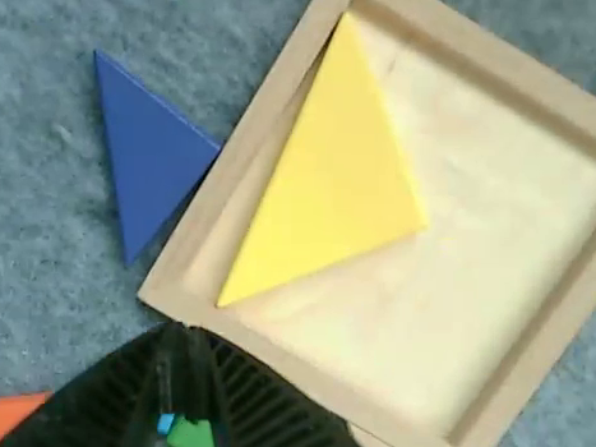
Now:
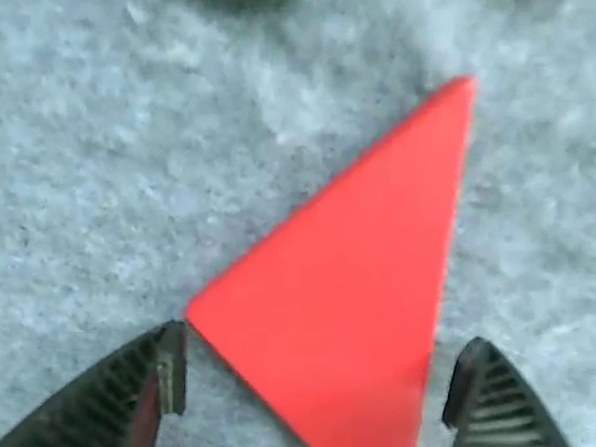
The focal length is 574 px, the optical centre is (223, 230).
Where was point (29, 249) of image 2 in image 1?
out of view
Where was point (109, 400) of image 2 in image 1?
on the gripper
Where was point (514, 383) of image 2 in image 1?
on the gripper
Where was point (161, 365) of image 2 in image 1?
on the gripper
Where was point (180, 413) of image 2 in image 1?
on the gripper
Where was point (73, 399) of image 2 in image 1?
on the gripper
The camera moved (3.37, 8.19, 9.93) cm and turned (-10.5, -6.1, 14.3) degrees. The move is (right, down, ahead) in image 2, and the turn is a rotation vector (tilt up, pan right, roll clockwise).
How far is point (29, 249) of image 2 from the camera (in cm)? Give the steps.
Same point in image 1: out of view, so can't triangulate
Depth ≈ 12.0 cm
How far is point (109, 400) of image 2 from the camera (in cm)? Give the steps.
Same point in image 1: it moves with the camera, so can't triangulate
Depth ≈ 9.7 cm
